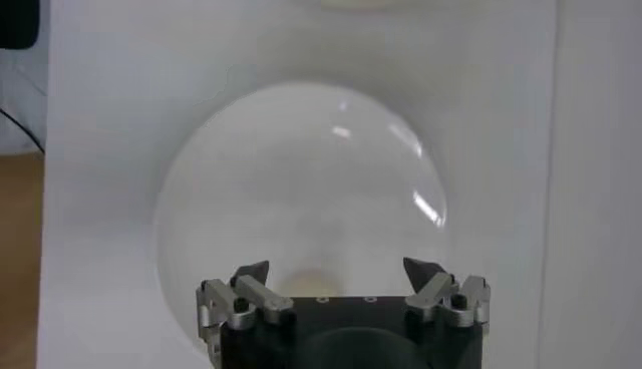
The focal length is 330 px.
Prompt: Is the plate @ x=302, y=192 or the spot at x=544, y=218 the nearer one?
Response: The plate @ x=302, y=192 is closer to the camera.

